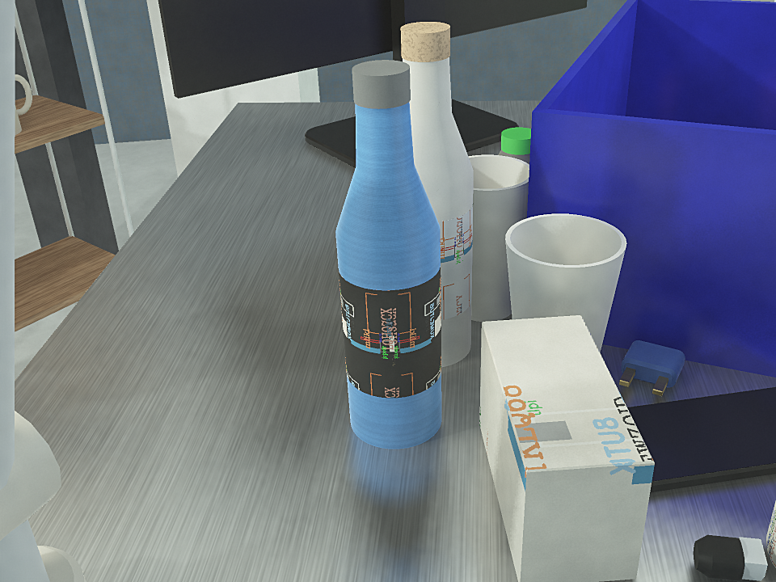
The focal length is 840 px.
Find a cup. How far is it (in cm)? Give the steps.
Pixel: (564, 282)
Edges: (508, 263), (615, 289)
Size in the image = sqrt((615 - 508)^2 + (289 - 263)^2) = 110 px
Actual size ≈ 6.9 cm
Distance from the camera = focal length * actual size / size in the image = 840 * 6.9 / 110 = 52.7 cm
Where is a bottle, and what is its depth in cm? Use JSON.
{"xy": [390, 271], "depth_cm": 46.1}
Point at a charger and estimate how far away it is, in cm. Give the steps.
Pixel: (651, 365)
Edges: (622, 360), (678, 375)
Size in the image = sqrt((678 - 622)^2 + (375 - 360)^2) = 58 px
Actual size ≈ 3.7 cm
Distance from the camera = focal length * actual size / size in the image = 840 * 3.7 / 58 = 53.6 cm
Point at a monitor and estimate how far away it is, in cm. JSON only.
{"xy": [323, 38], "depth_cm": 88.4}
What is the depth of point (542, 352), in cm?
47.0
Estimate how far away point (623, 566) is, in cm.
42.5
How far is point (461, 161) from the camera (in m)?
0.54
